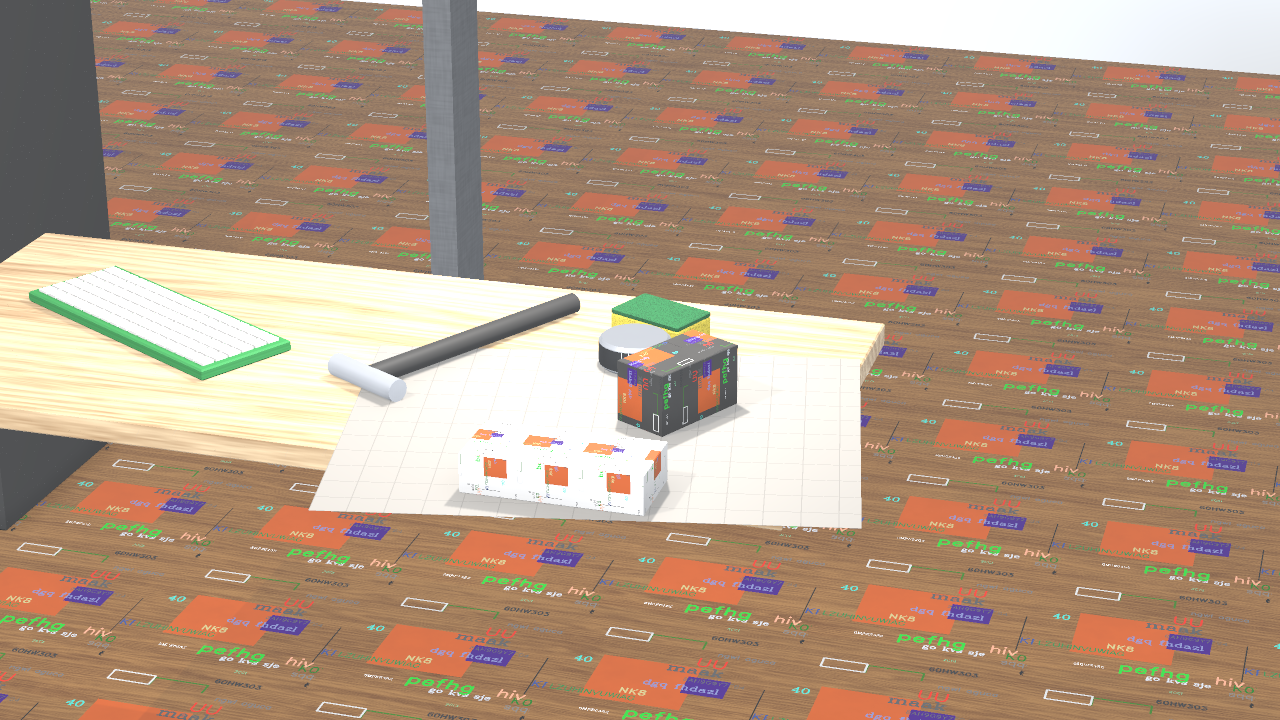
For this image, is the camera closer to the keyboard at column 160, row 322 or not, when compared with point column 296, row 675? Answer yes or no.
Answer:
yes
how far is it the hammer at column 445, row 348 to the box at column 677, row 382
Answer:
approx. 0.33 meters
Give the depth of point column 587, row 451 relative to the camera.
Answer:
approx. 2.72 meters
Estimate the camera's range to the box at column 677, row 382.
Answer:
approx. 2.85 meters
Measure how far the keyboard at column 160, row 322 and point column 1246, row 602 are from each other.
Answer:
approx. 2.03 meters
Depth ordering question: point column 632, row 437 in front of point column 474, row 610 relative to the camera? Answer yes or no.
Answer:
yes
